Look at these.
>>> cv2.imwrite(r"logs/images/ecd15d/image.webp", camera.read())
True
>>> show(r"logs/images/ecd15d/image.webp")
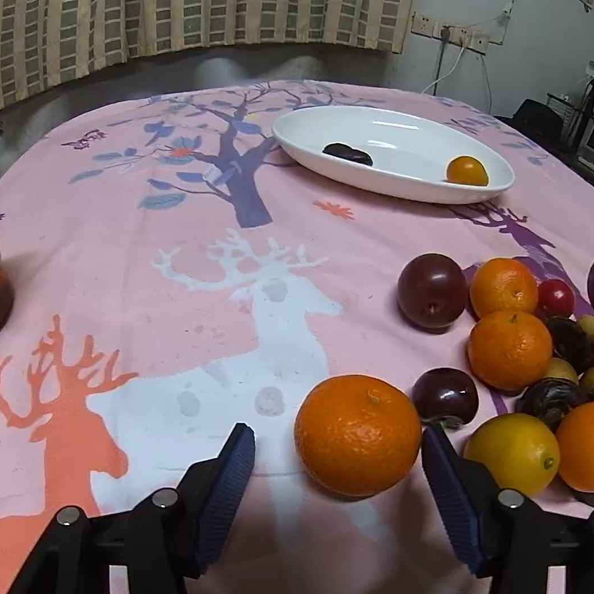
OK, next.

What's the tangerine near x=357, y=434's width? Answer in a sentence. To fit around the tangerine near x=357, y=434, the fingers should spread 1.7 in.
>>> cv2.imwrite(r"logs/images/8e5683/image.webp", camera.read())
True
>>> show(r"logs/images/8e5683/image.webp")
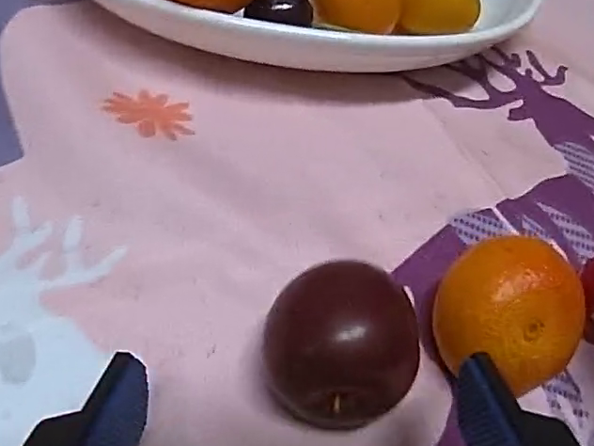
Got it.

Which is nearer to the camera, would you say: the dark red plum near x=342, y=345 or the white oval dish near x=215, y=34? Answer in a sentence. Comparing how far the dark red plum near x=342, y=345 and the white oval dish near x=215, y=34 are from the camera, the nearer is the dark red plum.
